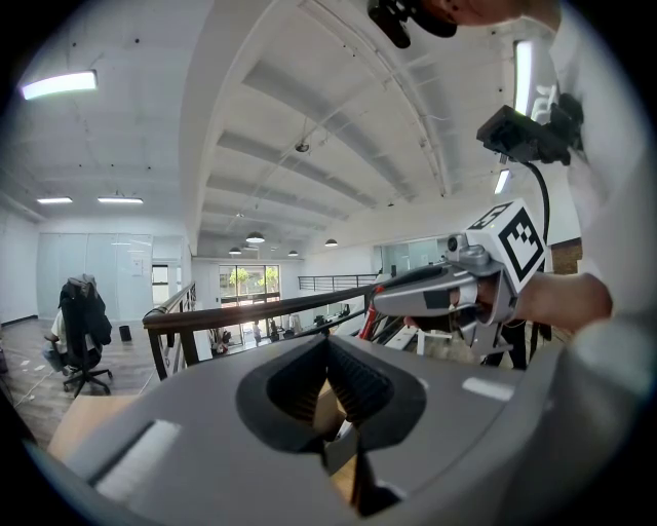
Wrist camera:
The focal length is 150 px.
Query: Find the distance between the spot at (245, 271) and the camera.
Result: Around 5.449 metres.
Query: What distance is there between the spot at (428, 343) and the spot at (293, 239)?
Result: Just about 5.741 metres.
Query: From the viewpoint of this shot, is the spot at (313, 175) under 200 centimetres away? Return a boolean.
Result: False
